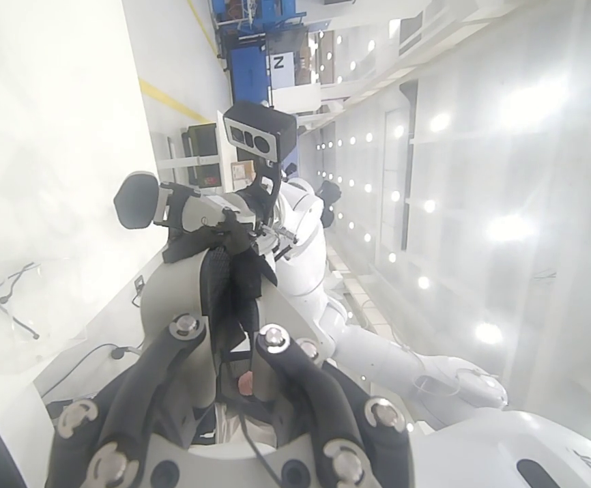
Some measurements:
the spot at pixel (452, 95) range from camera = 5.80 m.
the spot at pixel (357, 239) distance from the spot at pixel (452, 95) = 2.99 m.
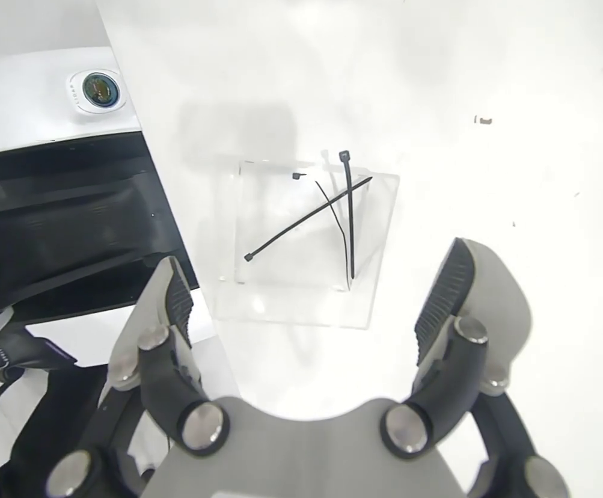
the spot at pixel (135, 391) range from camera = 0.07 m.
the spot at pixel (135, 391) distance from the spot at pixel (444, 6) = 0.23 m.
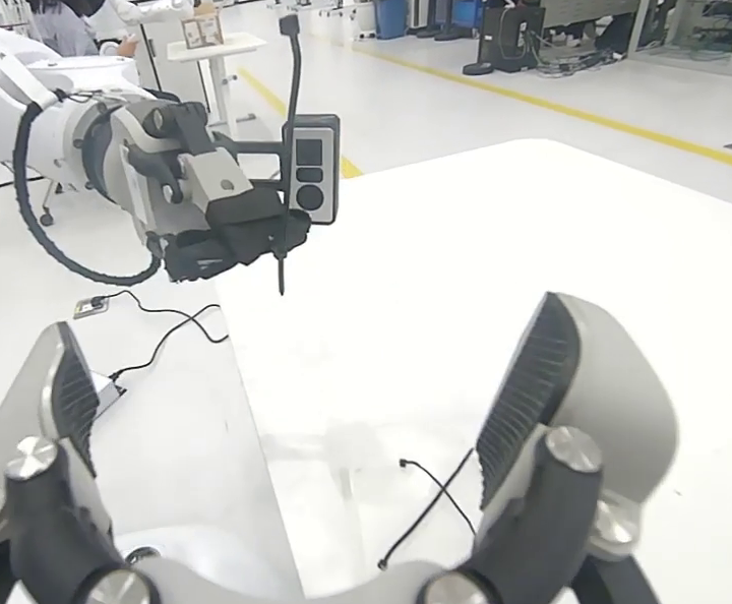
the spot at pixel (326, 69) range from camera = 4.42 m.
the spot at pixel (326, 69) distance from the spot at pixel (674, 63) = 2.76 m.
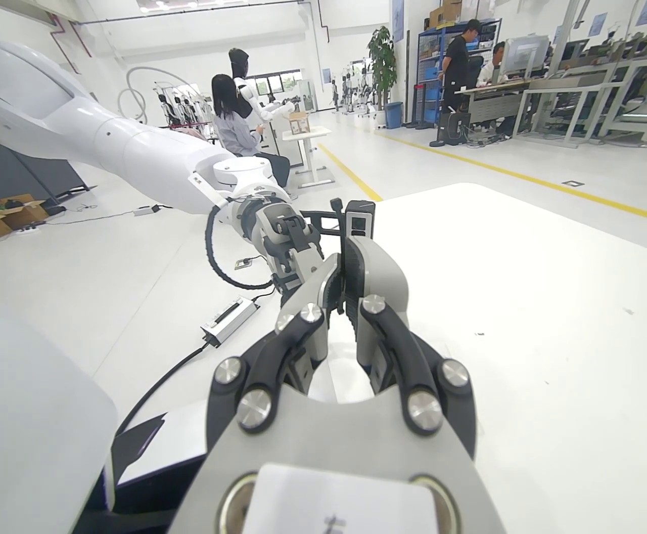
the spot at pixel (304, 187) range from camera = 2.96 m.
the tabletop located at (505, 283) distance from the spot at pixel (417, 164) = 3.12 m.
